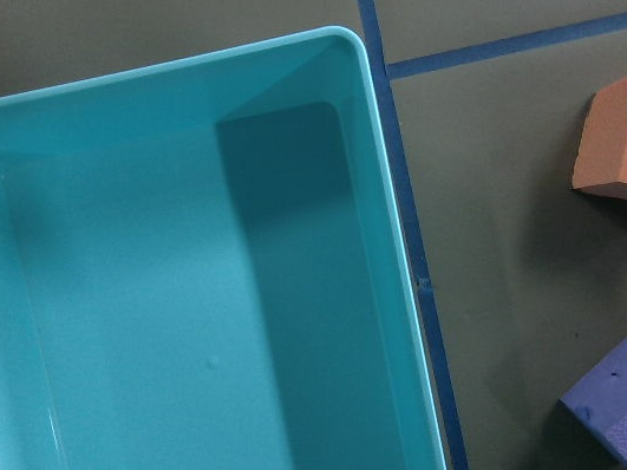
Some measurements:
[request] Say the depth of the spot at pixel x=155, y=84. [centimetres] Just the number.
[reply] 25.8
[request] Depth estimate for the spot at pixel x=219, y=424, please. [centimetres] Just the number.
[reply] 34.8
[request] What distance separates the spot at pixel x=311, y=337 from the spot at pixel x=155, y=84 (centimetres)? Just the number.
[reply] 17.6
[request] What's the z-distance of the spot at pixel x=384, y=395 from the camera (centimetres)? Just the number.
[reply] 34.5
